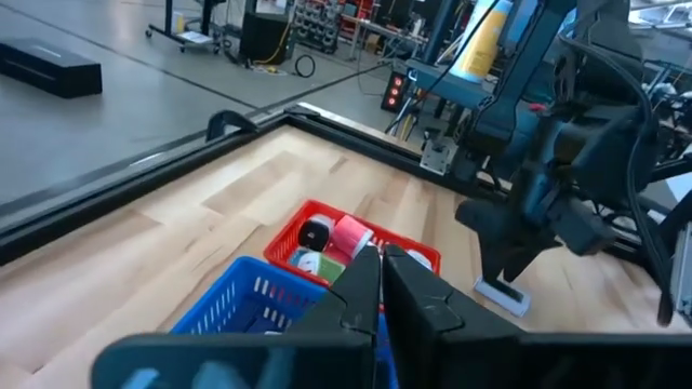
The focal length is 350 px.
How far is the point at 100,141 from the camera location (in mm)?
1947

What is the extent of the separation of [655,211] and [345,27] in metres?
4.58

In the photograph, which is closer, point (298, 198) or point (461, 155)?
point (298, 198)

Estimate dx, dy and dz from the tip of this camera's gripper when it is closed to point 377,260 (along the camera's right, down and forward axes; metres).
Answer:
(-0.002, -0.002, -0.017)

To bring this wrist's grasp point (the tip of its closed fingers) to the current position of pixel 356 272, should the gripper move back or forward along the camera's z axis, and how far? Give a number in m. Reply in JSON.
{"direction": "back", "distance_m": 0.025}

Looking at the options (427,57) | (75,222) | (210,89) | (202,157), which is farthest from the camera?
(210,89)

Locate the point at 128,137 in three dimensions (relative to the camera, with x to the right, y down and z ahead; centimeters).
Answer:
(-130.4, -35.3, 205.0)

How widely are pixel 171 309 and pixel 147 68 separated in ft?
11.31

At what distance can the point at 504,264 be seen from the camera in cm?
41.0

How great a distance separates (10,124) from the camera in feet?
6.04

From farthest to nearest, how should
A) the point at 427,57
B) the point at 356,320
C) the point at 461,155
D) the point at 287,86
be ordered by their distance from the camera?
the point at 287,86
the point at 427,57
the point at 461,155
the point at 356,320

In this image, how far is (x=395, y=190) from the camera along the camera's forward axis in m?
0.59

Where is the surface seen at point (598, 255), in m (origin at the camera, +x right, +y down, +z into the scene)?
(0.440, 0.102, 0.611)

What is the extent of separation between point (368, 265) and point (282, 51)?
14.373ft

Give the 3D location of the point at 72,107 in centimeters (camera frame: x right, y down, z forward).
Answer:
(-172.7, -56.3, 216.6)

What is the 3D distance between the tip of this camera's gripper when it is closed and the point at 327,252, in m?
0.25

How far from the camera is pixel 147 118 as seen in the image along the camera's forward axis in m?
2.32

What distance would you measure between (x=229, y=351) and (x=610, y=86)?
420 mm

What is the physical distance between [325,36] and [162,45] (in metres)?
2.03

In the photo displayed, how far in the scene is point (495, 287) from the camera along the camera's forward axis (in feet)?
1.38

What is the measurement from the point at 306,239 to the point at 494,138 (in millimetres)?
409

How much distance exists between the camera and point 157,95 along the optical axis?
265.0 centimetres

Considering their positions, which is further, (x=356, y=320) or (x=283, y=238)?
(x=283, y=238)

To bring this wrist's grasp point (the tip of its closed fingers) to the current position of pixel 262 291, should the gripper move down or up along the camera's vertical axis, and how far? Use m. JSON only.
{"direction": "down", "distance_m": 0.057}

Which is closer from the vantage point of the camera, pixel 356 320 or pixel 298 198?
pixel 356 320

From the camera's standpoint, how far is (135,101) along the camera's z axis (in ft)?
8.13

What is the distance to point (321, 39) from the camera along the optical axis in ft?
15.48
